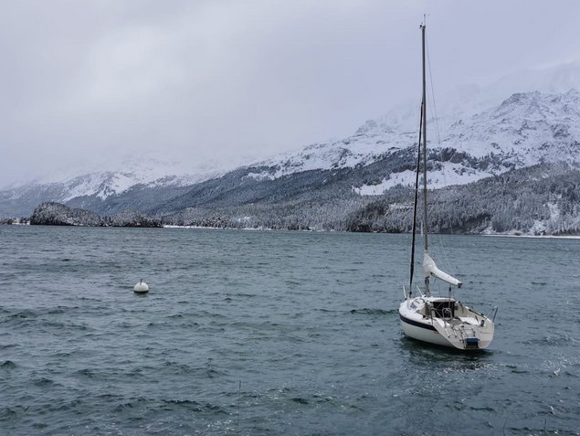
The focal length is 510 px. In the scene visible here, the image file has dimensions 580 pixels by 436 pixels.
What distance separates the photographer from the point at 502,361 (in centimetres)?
2651

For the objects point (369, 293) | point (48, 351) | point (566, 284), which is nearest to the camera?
point (48, 351)

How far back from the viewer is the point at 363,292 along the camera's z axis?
5168 centimetres

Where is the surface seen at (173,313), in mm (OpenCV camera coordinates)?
(-8829, 7184, 38352)

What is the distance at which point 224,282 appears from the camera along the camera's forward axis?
58.0 meters

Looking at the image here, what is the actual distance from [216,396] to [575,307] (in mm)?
37025

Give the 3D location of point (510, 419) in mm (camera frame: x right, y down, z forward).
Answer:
(7941, 7264, 18579)

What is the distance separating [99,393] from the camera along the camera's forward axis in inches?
790

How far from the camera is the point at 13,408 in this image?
18.3 meters

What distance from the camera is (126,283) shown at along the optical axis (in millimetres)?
55415

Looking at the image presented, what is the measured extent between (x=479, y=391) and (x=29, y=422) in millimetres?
17332

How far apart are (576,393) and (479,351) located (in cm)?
655

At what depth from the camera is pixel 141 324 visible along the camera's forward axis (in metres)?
33.9

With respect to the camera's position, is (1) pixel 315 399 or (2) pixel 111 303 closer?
(1) pixel 315 399

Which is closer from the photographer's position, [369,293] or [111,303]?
[111,303]

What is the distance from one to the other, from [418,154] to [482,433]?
28.0 meters

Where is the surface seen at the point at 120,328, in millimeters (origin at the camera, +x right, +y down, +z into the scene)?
(-10866, 7080, 32521)

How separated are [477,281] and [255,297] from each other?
103 ft

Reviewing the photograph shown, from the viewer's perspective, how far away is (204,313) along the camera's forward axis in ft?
127

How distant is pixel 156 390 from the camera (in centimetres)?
2061

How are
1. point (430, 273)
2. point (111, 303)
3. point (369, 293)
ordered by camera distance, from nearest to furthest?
1. point (430, 273)
2. point (111, 303)
3. point (369, 293)

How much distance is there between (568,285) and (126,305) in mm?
50465

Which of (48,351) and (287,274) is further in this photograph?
(287,274)
